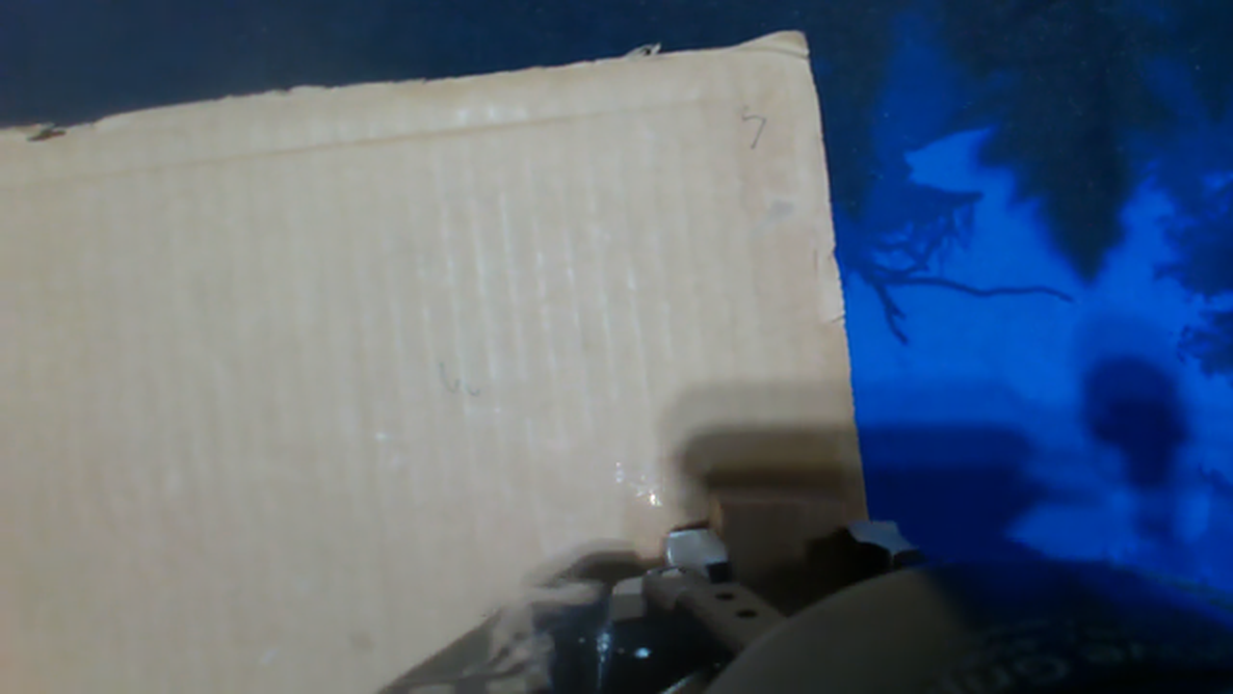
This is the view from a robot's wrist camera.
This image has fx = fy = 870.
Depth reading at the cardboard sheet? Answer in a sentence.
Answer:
It's roughly 9.1 inches from the lens.
